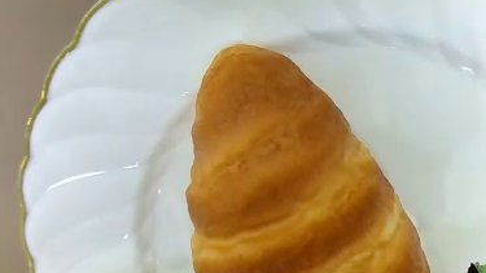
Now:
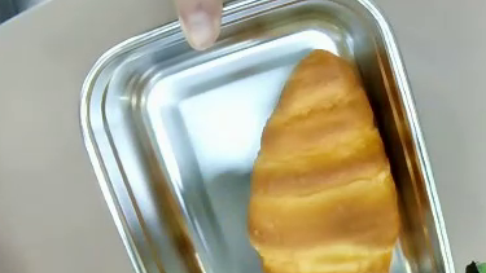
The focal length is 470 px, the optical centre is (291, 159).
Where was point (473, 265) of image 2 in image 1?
on the gripper
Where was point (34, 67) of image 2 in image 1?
out of view
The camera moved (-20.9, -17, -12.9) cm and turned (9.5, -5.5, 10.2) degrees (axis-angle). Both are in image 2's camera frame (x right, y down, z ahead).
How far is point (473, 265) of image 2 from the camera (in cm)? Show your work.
Match in image 1: it moves with the camera, so can't triangulate
Depth ~ 13.1 cm
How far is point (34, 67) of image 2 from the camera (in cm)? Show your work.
Match in image 1: out of view, so can't triangulate
Depth ~ 22.2 cm
